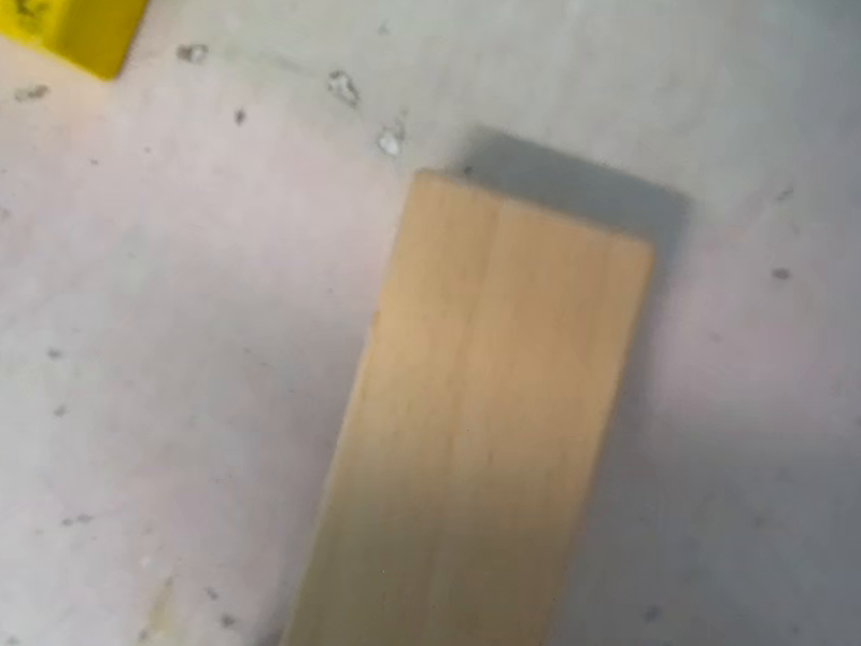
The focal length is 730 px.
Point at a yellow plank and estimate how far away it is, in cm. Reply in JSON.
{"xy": [500, 335], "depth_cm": 8.3}
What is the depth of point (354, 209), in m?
0.100
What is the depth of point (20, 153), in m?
0.102
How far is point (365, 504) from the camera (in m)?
0.084
